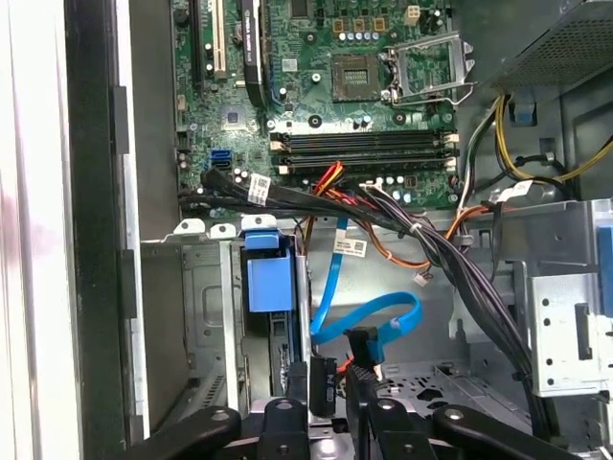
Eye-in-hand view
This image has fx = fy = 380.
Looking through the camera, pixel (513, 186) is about 27.0 cm away.
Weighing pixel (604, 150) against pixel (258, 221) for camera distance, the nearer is pixel (258, 221).
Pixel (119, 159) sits 17.6 cm from the camera.
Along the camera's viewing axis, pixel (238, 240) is 19.5 cm out.
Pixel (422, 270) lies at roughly 35.0 cm from the camera.
